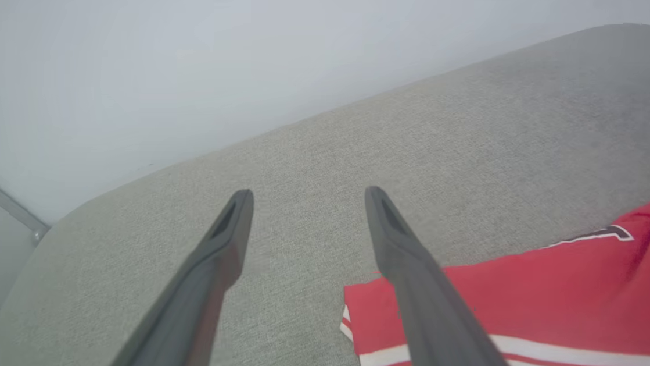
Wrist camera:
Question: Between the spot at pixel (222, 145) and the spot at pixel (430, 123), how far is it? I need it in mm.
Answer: They're about 432 millimeters apart.

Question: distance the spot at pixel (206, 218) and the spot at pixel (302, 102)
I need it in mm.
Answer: I get 361 millimeters.

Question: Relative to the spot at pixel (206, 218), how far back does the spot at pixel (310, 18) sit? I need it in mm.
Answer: My estimate is 188 millimeters.

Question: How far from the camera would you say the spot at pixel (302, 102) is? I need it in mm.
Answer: Somewhere near 601 millimeters.

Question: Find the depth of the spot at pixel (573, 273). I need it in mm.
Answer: About 192 millimeters from the camera.

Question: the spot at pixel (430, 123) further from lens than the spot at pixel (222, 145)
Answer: No.

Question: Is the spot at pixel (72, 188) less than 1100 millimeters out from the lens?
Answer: Yes.

